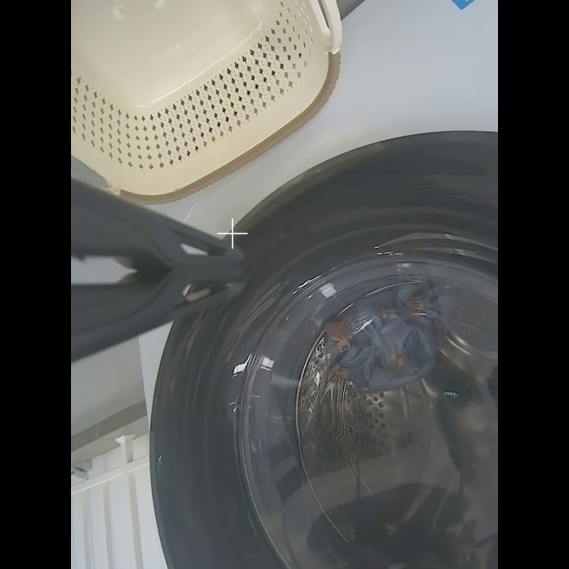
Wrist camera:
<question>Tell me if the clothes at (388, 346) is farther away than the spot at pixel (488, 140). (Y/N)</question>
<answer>Y</answer>
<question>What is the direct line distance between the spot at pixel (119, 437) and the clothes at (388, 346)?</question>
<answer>131.4 cm</answer>
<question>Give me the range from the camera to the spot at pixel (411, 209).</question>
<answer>30.8 cm</answer>
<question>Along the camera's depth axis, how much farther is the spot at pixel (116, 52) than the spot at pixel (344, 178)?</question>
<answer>9.0 cm</answer>
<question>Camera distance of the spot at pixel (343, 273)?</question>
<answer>37.2 cm</answer>
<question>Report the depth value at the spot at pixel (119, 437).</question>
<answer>139.6 cm</answer>
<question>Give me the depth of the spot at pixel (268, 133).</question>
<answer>42.9 cm</answer>
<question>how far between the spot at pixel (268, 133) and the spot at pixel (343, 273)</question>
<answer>18.6 cm</answer>
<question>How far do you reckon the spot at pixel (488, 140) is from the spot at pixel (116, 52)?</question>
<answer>41.1 cm</answer>
